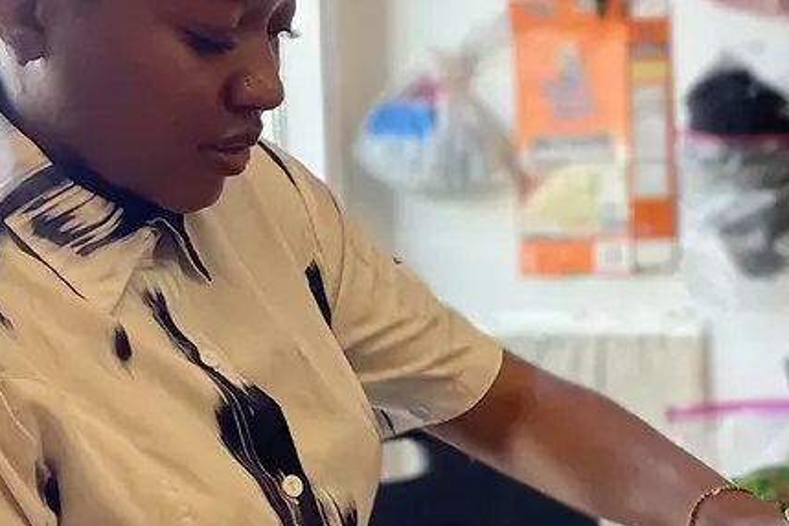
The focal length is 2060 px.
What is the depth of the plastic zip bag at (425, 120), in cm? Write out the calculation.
Edge pixels: (498, 18), (497, 196)
Actual size ≈ 25.2 cm
Apparent size = sqrt((498 - 497)^2 + (196 - 18)^2) = 178 px
Distance from the camera = focal length * actual size / apparent size = 2060 * 25.2 / 178 = 291.6 cm
